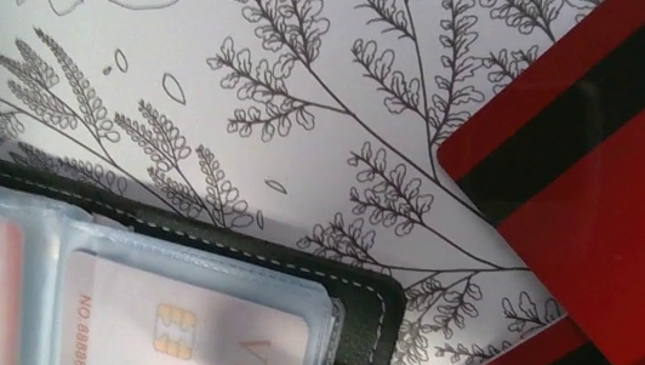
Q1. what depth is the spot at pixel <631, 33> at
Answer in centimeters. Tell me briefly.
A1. Roughly 8.6 cm from the viewpoint.

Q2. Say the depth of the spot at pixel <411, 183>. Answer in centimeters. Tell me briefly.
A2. 10.0 cm, roughly.

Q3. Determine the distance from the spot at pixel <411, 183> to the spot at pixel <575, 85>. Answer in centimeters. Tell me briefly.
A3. My estimate is 3.3 cm.

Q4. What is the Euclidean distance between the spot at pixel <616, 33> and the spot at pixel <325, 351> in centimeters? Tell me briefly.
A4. It comes to 7.7 cm.

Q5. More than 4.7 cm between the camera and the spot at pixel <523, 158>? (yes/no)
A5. yes

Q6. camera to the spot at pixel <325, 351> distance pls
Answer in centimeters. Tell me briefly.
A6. It's 10.1 cm away.

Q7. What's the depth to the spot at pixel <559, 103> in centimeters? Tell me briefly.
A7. It's 9.0 cm away.

